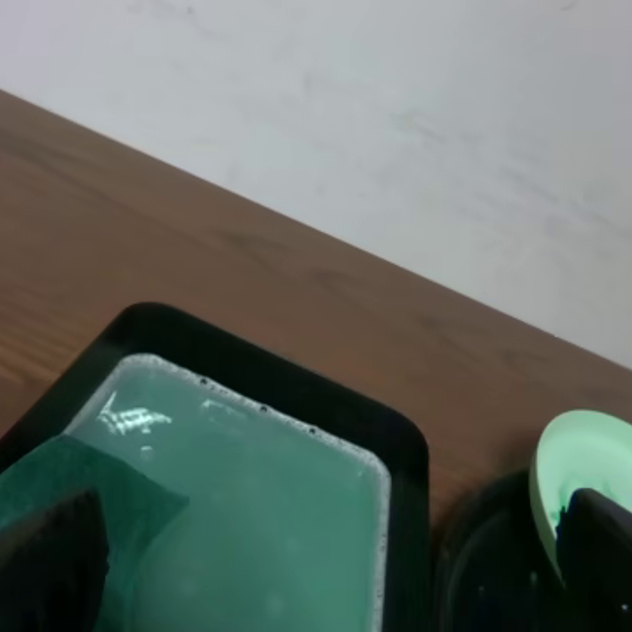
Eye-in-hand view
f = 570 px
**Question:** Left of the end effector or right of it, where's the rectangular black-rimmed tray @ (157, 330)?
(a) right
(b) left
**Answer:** (b) left

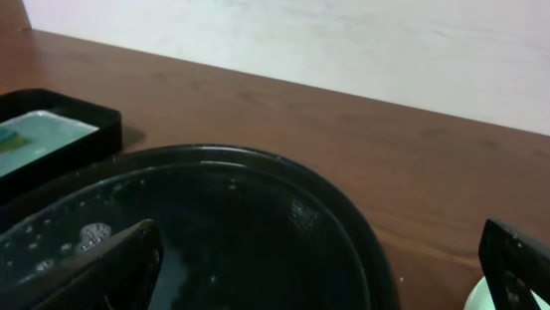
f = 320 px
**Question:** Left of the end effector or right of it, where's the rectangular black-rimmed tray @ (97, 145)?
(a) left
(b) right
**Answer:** (a) left

